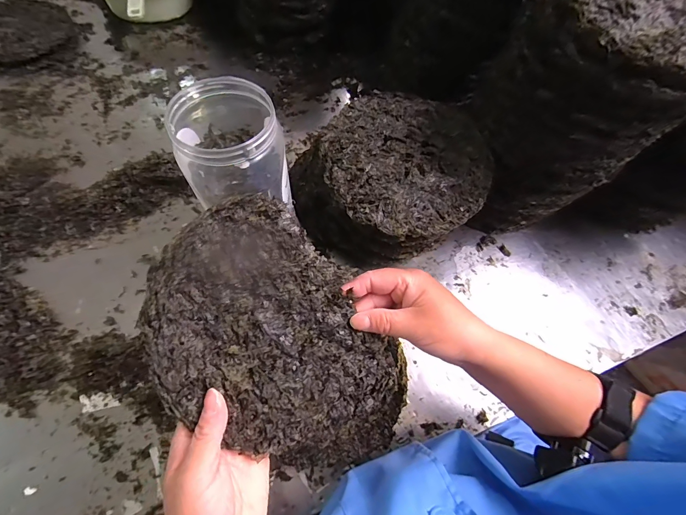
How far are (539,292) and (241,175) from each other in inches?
18.28

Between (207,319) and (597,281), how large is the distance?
571 mm

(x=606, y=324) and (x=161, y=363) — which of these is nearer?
(x=161, y=363)

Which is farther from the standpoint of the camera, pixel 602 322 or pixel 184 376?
pixel 602 322

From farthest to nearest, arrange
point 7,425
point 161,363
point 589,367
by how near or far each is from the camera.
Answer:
point 589,367
point 7,425
point 161,363

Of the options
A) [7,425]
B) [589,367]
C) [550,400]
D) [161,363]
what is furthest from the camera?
[589,367]

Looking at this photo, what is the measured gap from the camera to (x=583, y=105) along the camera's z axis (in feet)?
1.005

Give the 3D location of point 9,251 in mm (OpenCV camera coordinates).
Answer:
(-486, -9, 471)

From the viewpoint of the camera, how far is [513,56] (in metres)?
0.346

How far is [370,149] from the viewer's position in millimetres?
420

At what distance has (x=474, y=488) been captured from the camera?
0.881ft

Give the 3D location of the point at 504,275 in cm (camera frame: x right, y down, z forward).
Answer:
(25.2, 2.8, 50.4)

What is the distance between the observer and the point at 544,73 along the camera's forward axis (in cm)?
32.0

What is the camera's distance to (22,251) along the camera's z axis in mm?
475

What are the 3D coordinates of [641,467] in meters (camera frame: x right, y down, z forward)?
(0.189, 0.133, 0.205)

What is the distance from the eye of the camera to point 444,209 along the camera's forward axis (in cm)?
39.1

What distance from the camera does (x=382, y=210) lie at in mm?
395

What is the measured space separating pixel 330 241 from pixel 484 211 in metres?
0.248

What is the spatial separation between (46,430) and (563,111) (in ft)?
2.215

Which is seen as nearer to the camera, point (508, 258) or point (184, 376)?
point (184, 376)

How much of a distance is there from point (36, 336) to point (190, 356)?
34.8 centimetres

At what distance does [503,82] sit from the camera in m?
0.368

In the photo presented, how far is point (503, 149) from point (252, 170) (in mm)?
314
